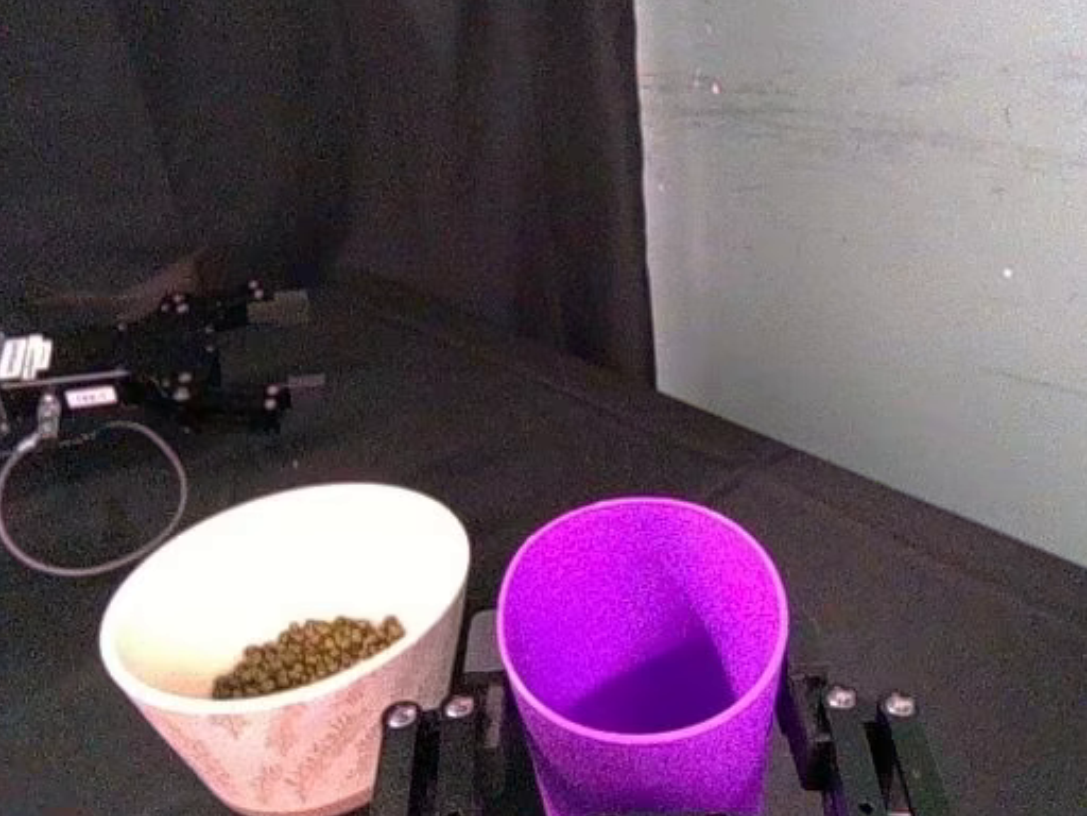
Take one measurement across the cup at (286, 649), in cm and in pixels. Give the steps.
True span ~ 12.7 cm
Endpoints: (180, 756), (434, 502)
Apparent span = sqrt((434 - 180)**2 + (756 - 502)**2) = 359 px
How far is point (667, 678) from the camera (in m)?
0.173
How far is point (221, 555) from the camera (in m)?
0.353
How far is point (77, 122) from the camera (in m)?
0.729
